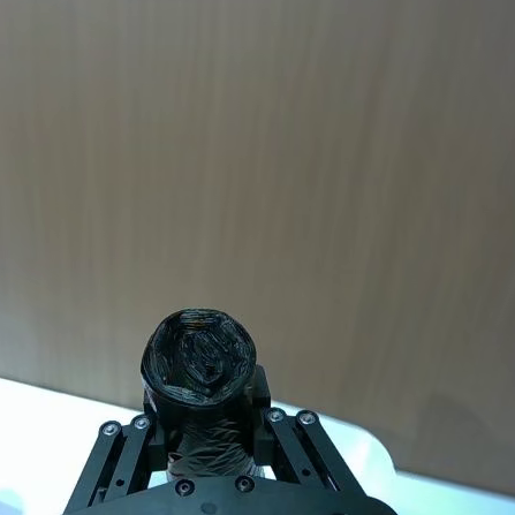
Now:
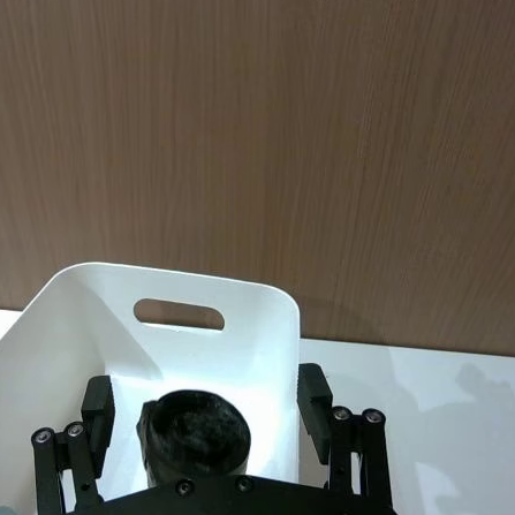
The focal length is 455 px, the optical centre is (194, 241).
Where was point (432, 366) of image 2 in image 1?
out of view
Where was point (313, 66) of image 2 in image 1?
[418, 235]
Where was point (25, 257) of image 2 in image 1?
[119, 357]
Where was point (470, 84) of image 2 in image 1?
out of view
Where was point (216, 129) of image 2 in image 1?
[319, 275]
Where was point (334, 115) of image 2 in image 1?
[432, 277]
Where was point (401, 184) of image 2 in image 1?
[490, 343]
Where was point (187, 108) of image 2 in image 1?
[296, 255]
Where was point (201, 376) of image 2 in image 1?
hidden
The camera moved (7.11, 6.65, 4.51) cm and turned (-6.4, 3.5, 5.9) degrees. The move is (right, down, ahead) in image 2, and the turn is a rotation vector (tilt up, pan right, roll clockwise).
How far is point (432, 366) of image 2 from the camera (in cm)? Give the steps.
Same point in image 1: out of view, so can't triangulate
Depth ~ 44.6 cm
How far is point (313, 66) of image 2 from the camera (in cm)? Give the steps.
Same point in image 1: (418, 235)
Lens distortion: small
Without the rotation = (418, 235) rotated by (6.4, -3.5, -5.9) degrees = (382, 164)
Shift in y = 164 - 66 = 98 px
Pixels from centre = 164 - 241 = -77 px
Depth = (focal length * move down - pixels from centre * move ahead) / shift = (455 * 6.65 - (-77) * 4.51) / 98 = (3025.75 - (-347.27)) / 98 = 3373.02 / 98 = 34.4 cm
